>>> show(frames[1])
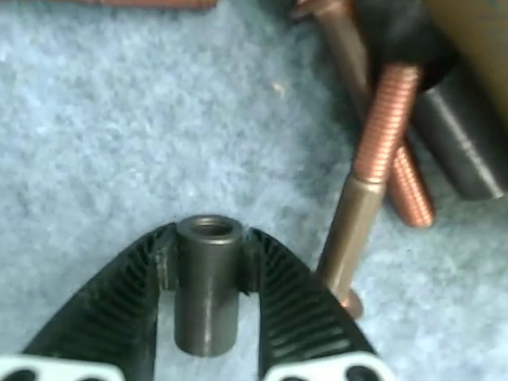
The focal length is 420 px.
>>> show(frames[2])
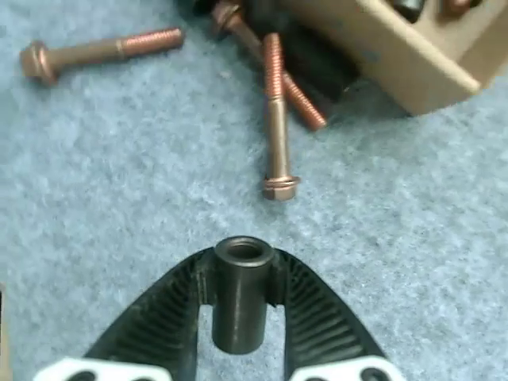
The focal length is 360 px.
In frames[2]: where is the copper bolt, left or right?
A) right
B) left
B) left

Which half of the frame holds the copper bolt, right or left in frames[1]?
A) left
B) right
B) right

